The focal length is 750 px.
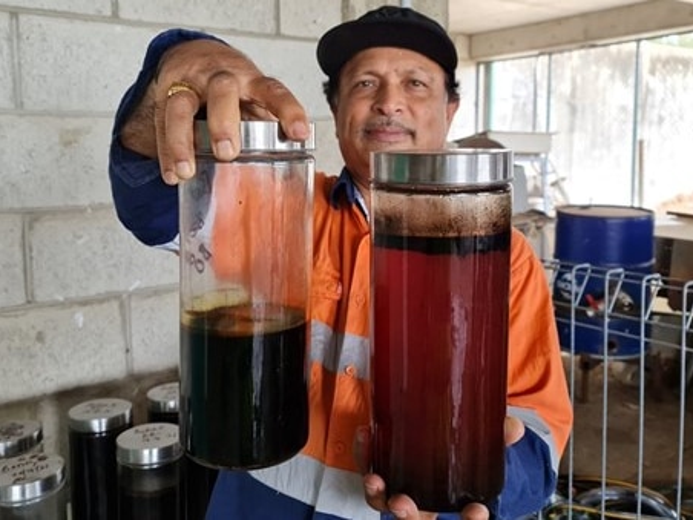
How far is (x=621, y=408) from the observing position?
9.37ft

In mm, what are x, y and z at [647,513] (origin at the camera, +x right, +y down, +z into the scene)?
(740, 621, 1831)

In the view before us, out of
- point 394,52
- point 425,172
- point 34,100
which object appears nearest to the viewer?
point 425,172

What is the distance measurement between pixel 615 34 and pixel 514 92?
2.39 metres

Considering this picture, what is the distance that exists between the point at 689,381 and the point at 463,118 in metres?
7.34

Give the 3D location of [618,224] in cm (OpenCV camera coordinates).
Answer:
(90, -12, 246)

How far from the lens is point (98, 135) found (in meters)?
1.59

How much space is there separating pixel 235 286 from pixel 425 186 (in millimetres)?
200

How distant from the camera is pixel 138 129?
84 cm

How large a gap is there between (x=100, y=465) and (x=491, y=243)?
1055 millimetres

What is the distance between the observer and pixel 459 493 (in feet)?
2.01

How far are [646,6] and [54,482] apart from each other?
7299 millimetres

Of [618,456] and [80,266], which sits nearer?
[80,266]

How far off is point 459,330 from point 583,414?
8.01ft

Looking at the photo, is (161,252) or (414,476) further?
(161,252)

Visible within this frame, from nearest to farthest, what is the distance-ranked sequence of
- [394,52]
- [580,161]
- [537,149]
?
[394,52] → [537,149] → [580,161]

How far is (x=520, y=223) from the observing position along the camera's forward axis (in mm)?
3012

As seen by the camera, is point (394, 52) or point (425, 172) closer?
point (425, 172)

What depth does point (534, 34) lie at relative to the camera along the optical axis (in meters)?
8.37

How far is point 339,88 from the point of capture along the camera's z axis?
1.22 metres

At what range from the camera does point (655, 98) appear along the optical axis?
8703mm

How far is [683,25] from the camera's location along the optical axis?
6.80 meters

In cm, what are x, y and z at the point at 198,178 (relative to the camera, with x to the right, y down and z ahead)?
(-13, -7, 64)
